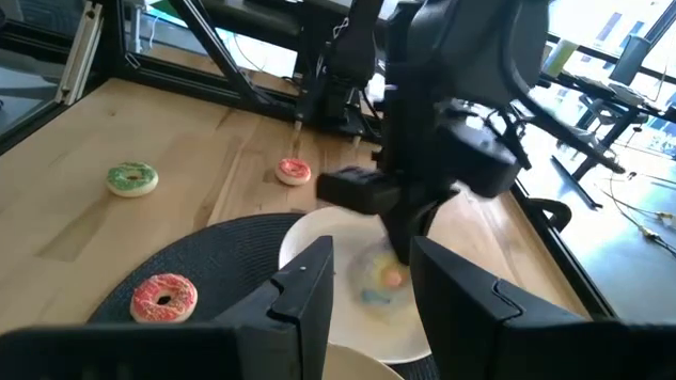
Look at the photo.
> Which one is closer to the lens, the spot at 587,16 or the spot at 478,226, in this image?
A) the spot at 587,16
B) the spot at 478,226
B
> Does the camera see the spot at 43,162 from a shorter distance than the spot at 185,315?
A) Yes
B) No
B
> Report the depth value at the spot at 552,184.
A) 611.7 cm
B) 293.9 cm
B
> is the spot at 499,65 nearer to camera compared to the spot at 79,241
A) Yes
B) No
A
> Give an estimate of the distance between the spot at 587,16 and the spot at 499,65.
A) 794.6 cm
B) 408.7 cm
B
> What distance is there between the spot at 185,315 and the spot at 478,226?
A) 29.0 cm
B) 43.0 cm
B
